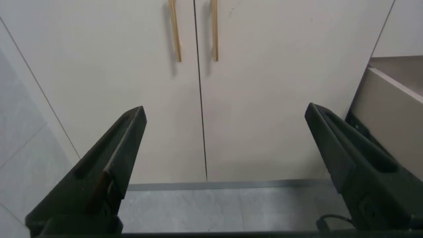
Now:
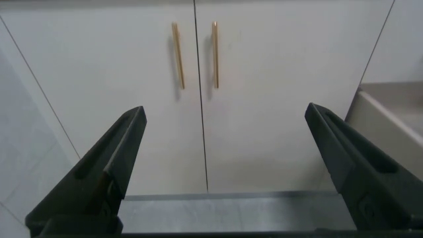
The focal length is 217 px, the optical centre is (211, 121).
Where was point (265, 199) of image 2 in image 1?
[267, 189]
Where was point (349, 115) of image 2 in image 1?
[357, 95]
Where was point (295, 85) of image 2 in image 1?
[300, 60]
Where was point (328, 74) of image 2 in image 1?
[335, 47]
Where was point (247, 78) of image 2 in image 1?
[249, 51]
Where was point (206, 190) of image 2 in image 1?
[205, 179]
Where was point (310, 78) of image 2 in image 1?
[316, 51]
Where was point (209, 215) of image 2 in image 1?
[208, 206]
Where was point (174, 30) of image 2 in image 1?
out of view
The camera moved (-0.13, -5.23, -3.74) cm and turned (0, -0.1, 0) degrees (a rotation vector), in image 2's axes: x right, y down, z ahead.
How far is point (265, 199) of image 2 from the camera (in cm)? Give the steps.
Same point in image 1: (267, 189)
Lens distortion: small
Without the rotation = (267, 189) rotated by (0, 0.1, 0) degrees = (267, 189)
Disparity in y = 189 - 199 = -10 px
Pixels from centre = 189 - 121 = 68 px
Depth = (focal length * move down - pixels from centre * move ahead) / disparity = (217 * (-5.23) - 68 * (-3.74)) / (-10) = (-1134.91 - (-254.32)) / (-10) = -880.59 / (-10) = 88.1 cm
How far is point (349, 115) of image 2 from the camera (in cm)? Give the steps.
Same point in image 1: (357, 95)
Lens distortion: small
Without the rotation = (357, 95) rotated by (0, 0.1, 0) degrees = (358, 95)
Disparity in y = 95 - 115 = -20 px
Pixels from centre = 95 - 121 = -26 px
Depth = (focal length * move down - pixels from centre * move ahead) / disparity = (217 * (-5.23) - (-26) * (-3.74)) / (-20) = (-1134.91 - 97.24) / (-20) = -1232.15 / (-20) = 61.6 cm
